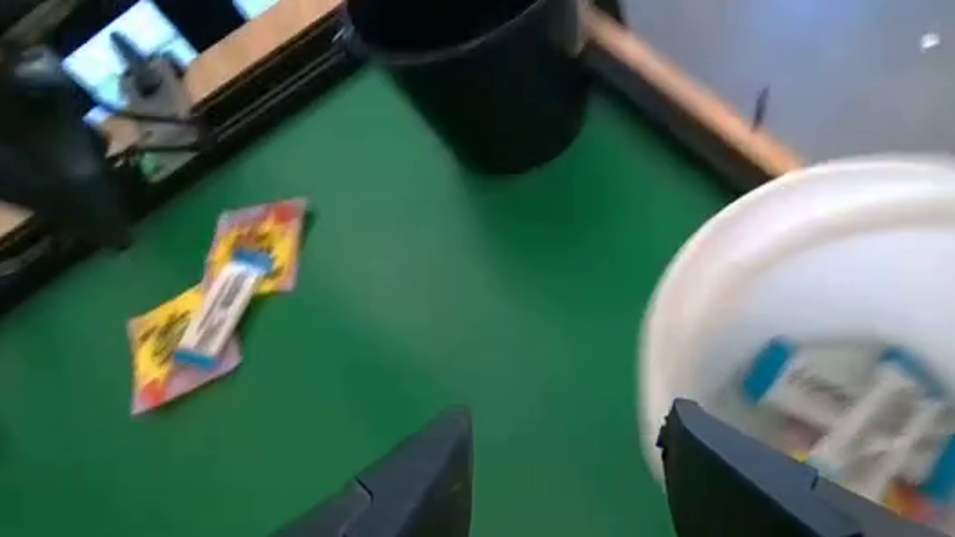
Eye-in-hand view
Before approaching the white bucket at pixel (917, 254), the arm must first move 14.2 cm to the right and 0.3 cm up.
